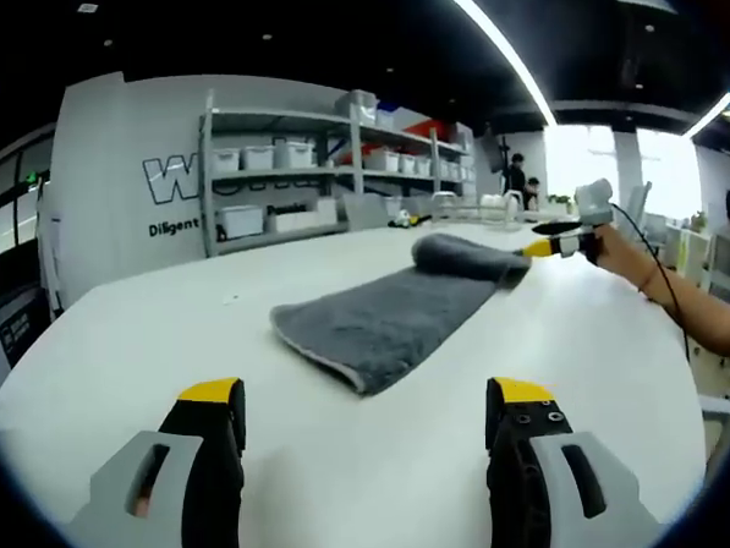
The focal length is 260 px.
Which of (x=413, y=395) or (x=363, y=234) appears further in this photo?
(x=363, y=234)

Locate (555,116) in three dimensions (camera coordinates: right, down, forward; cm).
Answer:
(413.9, -335.9, 367.5)

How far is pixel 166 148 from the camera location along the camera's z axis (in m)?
1.744

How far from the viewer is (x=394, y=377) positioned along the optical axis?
186 mm

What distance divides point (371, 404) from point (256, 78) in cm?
334.6

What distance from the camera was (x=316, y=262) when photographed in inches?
25.38

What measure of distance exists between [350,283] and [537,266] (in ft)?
1.271

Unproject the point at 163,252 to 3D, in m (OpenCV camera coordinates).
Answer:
(-1.933, -0.193, 1.932)

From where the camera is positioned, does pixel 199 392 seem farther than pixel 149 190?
No

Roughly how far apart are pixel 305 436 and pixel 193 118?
2939mm

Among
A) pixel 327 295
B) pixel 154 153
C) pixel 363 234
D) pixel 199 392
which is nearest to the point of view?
pixel 199 392

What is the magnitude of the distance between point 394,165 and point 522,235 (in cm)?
245.5

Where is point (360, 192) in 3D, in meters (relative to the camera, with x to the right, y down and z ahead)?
(-0.050, -0.839, 2.595)

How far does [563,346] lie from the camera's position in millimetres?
186

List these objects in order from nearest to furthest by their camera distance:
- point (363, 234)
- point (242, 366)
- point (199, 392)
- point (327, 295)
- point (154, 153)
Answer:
point (199, 392) → point (242, 366) → point (327, 295) → point (363, 234) → point (154, 153)

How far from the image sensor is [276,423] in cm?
14.4

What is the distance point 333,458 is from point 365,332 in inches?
5.45

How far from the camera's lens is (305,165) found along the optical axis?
220.4cm

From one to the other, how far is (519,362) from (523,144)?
21.913 feet

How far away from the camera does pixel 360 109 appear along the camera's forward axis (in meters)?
2.520

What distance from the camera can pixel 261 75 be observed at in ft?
7.221

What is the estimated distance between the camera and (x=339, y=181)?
3120mm

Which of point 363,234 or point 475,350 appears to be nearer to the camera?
point 475,350
